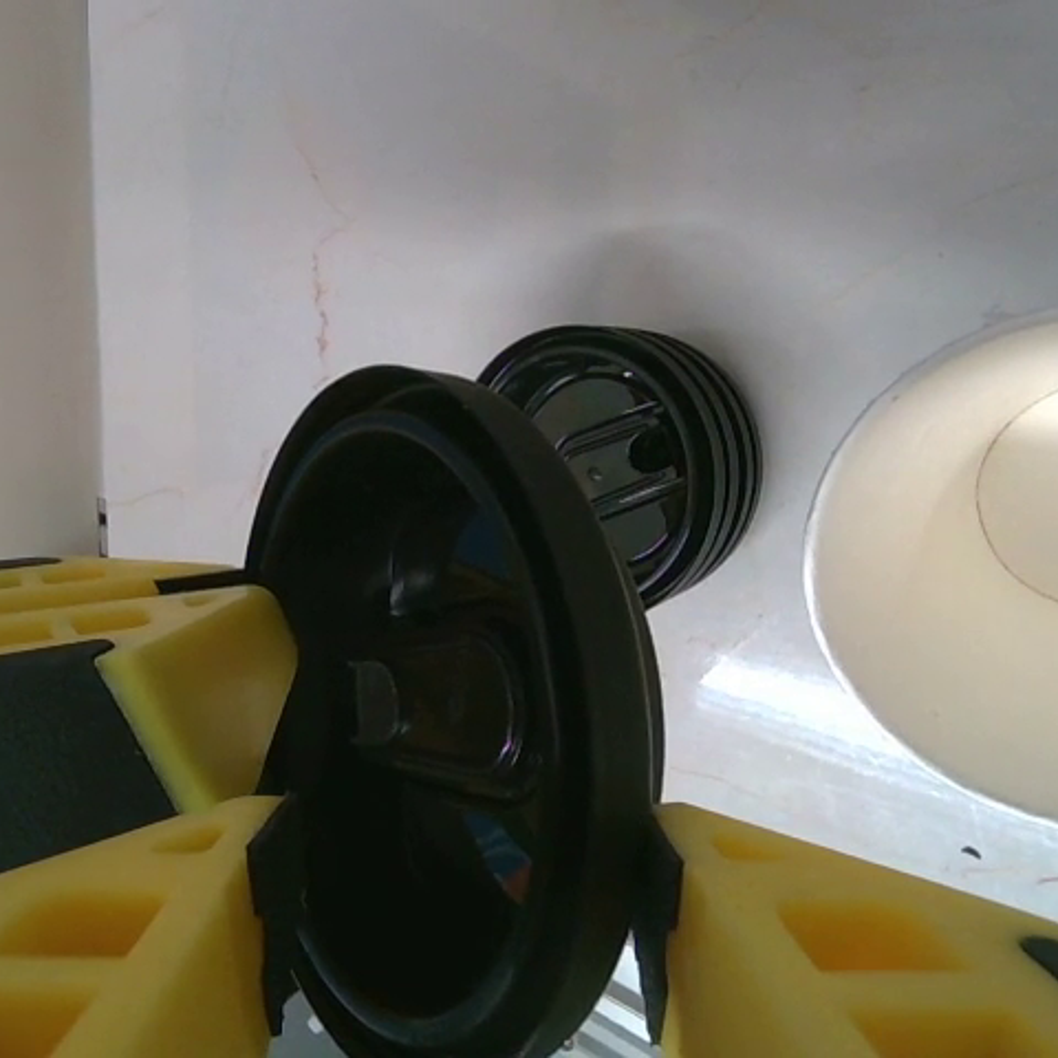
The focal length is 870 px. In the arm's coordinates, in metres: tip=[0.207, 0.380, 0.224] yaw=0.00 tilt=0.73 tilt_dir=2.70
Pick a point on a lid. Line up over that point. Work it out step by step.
Lid: at (470, 748)
Going straight down, the gripper lands at: (915, 549)
Gap right in the image ≈ -0.020 m
Gap up in the image ≈ -0.004 m
Image right, in the arm's axes = (cos(yaw), sin(yaw)) = (cos(0.00), sin(0.00)) = (1.000, 0.000)
Image up, in the arm's axes = (-sin(yaw), cos(yaw)) = (0.000, 1.000)
Move = gap right * image right + gap up * image up = -0.020 * (1.000, 0.000) + (-0.004) * (0.000, 1.000) = (-0.020, -0.004) m
Target = tip + move = (0.207, 0.380) + (-0.020, -0.004) = (0.187, 0.376) m
Length of the move = sqrt((-0.020)^2 + (-0.004)^2) = 0.02040 m
Lined up to begin with (within 0.02 m)? 0.02040 >= 0.02, so no
